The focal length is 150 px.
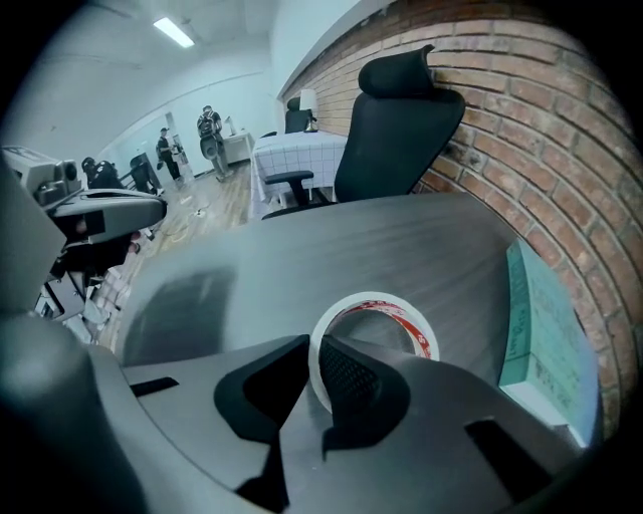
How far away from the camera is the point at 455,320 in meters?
0.12

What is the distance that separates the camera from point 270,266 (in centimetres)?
16.7

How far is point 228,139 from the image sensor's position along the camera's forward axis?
247.0 cm

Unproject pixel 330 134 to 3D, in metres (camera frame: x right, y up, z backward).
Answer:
(0.078, 1.010, -0.982)

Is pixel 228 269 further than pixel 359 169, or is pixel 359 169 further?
pixel 359 169

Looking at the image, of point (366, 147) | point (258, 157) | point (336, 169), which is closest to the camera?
point (366, 147)

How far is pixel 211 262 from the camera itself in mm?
174

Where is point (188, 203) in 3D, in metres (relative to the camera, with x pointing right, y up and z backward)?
(-2.282, 1.025, -2.041)

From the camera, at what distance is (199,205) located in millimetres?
1937

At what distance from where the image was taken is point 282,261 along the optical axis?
0.17 metres

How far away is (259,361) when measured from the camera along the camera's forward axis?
0.07 m

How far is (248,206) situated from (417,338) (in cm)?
206.6

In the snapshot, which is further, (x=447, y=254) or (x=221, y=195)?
(x=221, y=195)

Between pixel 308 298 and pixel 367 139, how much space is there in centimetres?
65.3

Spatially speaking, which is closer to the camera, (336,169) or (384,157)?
(384,157)

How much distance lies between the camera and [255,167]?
0.67 metres

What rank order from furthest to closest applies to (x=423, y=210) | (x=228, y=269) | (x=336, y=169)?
(x=336, y=169)
(x=423, y=210)
(x=228, y=269)

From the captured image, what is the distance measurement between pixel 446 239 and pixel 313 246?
19.7cm

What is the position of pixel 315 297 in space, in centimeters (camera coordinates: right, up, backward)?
(-0.4, -3.4, -14.1)

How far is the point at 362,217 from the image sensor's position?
0.22m

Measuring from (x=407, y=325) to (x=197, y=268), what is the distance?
0.25 metres

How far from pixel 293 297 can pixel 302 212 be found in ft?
0.48

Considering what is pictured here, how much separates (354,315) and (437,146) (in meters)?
0.44
